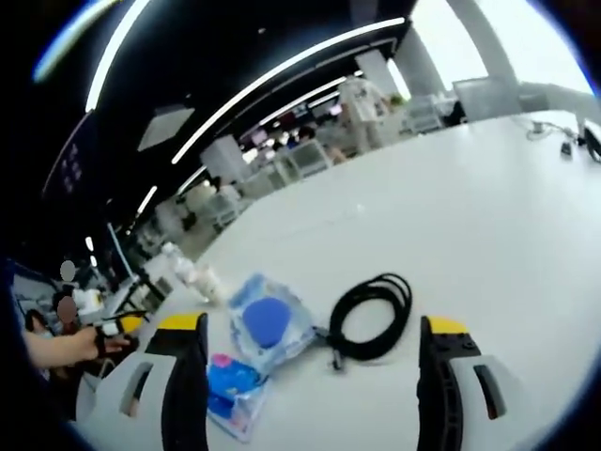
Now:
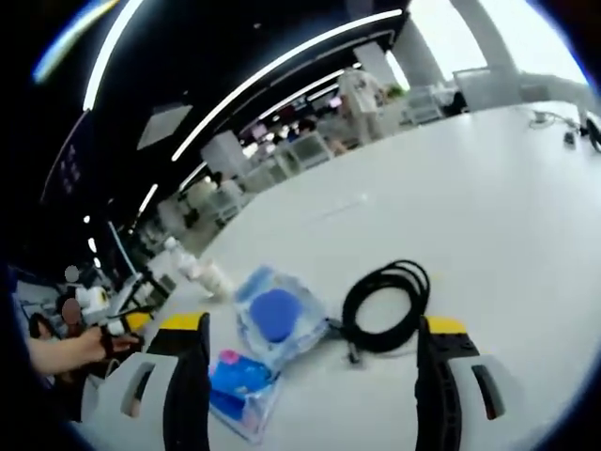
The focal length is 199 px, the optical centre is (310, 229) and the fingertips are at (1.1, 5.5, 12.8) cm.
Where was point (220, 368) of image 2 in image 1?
[213, 371]
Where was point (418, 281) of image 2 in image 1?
[402, 293]
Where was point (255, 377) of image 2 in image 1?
[245, 379]
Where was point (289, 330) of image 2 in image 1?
[279, 336]
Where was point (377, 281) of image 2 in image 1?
[363, 293]
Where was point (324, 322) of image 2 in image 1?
[311, 330]
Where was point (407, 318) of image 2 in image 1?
[390, 328]
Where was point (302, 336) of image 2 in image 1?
[291, 343]
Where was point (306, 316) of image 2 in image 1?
[296, 323]
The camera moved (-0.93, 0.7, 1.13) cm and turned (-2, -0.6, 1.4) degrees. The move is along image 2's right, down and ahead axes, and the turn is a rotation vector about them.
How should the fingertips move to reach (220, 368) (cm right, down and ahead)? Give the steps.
Match in image 1: (213, 371)
Lens distortion: too large to triangulate
Estimated depth ~ 21.9 cm
Right of the camera ~ -13.3 cm
Down from the camera ~ 20.7 cm
Offset = (right, down, depth) - fingertips = (-13.3, 20.7, 21.9) - (1.1, 5.5, 12.8) = (-14.4, 15.2, 9.1) cm
Between the fingers? no
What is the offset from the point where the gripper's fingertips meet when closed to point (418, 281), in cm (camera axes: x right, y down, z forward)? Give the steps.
Match in image 1: (402, 293)
Lens distortion: too large to triangulate
Estimated depth ~ 20.0 cm
Right of the camera ~ 12.5 cm
Down from the camera ~ 6.0 cm
Offset = (right, down, depth) - fingertips = (12.5, 6.0, 20.0) - (1.1, 5.5, 12.8) = (11.4, 0.5, 7.2) cm
Between the fingers? no
